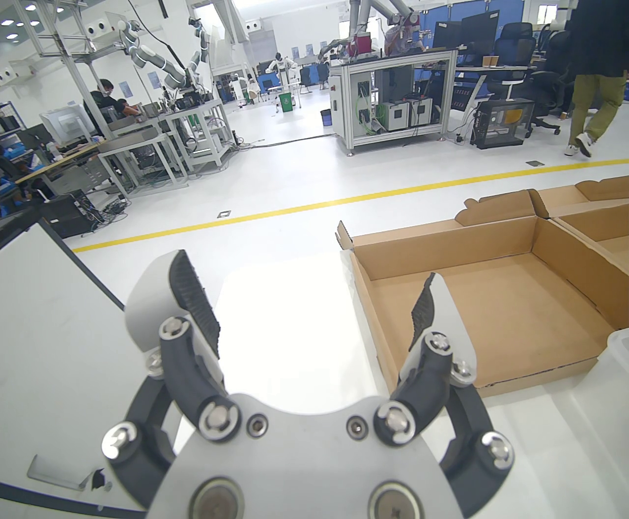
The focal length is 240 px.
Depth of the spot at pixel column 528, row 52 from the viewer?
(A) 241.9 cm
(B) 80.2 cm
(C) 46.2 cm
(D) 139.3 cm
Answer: A
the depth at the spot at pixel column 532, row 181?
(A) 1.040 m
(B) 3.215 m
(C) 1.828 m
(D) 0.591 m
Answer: C
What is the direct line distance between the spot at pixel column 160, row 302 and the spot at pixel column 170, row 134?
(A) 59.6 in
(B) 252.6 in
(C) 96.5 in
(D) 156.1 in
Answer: D
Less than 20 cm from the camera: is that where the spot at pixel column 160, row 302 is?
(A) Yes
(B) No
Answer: A
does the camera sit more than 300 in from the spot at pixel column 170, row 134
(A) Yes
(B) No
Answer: B
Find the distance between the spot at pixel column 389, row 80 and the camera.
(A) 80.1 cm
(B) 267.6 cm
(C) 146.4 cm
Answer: B
